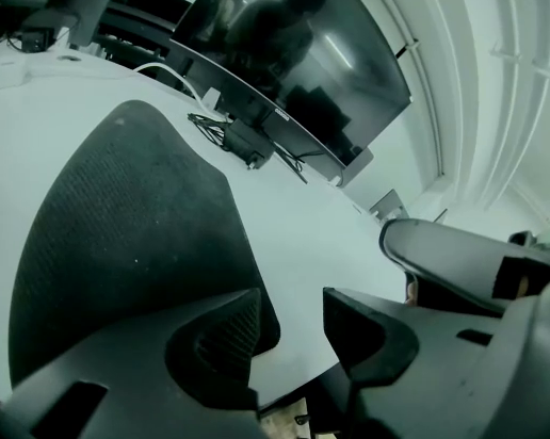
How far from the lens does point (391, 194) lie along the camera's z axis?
93.8 cm

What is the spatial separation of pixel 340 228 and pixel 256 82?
395 mm

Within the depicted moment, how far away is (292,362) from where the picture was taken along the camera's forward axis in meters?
0.103

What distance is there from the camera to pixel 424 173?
133.5 centimetres

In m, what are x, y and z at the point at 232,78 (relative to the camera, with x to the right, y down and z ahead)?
(-0.095, -0.298, 0.270)

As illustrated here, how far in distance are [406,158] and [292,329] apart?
5.393 feet

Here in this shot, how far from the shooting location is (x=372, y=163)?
107.4 cm

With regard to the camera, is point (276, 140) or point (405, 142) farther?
point (405, 142)

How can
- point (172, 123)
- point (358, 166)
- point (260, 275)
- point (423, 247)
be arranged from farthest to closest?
point (358, 166) > point (172, 123) > point (260, 275) > point (423, 247)

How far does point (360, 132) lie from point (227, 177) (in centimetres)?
44.8

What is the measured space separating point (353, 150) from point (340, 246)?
35.6 cm

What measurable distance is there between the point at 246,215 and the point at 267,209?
4.5 cm

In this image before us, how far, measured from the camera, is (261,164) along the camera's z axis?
0.283 meters

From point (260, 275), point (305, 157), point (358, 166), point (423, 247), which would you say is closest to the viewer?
point (423, 247)

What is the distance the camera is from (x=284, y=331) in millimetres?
118

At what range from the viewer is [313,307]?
0.510 feet

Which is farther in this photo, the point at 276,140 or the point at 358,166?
the point at 358,166

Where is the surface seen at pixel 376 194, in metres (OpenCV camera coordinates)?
(0.983, -0.240, 1.371)

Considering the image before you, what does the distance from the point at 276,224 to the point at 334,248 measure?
13.3 cm

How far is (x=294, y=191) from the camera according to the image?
1.156ft

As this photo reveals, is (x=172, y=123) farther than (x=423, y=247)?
Yes

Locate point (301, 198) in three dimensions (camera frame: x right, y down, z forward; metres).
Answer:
(0.057, -0.045, 0.345)

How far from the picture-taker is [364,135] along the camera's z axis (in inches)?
17.12
